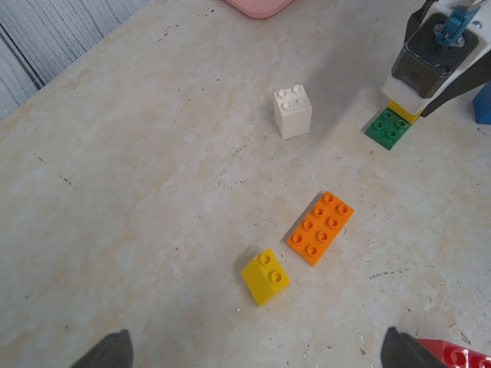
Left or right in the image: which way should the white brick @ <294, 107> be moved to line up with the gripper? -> left
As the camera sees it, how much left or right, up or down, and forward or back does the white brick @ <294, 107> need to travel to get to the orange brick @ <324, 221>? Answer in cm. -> 2.3 right, 10.4 down, 2.2 back
